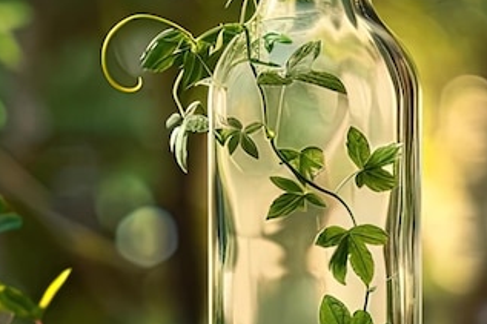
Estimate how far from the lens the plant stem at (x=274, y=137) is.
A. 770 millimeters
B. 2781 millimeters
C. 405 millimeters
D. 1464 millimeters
A. 770 millimeters
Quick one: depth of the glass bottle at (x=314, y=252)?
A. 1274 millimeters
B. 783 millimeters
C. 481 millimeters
B. 783 millimeters
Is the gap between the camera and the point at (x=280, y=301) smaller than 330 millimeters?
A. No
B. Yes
A. No
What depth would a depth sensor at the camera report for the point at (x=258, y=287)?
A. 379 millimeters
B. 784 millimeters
B. 784 millimeters
